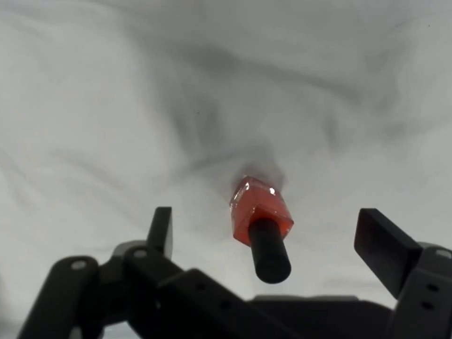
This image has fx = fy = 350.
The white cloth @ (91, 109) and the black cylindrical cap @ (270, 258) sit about 14.2 cm from each other.
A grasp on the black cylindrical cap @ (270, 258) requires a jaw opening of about 1.7 cm.
